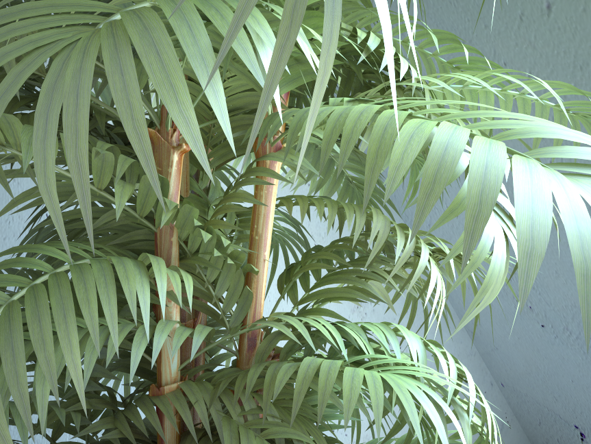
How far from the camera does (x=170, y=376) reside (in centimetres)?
62

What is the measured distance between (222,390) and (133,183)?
0.21 m

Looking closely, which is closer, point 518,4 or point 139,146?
point 139,146

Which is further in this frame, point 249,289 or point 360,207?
point 360,207

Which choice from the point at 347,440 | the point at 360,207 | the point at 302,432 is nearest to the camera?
the point at 302,432

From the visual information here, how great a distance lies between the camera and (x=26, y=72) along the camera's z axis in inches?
10.1

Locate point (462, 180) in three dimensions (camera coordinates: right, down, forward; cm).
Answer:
(47, -12, 170)

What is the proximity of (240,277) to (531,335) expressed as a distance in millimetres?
1558

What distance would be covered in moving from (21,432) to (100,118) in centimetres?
30

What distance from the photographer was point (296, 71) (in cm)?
54

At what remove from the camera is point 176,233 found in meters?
0.61

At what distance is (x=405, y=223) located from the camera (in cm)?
209

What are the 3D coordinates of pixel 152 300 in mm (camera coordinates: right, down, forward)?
(-141, 77, 599)

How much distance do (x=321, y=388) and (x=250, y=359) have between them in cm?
18

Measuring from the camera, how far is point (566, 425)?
2.10 m

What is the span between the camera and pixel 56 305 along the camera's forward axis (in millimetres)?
448

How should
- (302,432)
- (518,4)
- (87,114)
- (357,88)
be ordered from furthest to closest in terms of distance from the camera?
1. (518,4)
2. (357,88)
3. (302,432)
4. (87,114)

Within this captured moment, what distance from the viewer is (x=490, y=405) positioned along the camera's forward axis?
231 cm

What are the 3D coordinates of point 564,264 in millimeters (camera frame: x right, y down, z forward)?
(699, 109, 1589)

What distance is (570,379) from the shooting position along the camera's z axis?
190 centimetres

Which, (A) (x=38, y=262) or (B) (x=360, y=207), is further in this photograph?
(B) (x=360, y=207)

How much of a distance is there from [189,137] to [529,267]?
0.50 feet

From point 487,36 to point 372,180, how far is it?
1110 millimetres
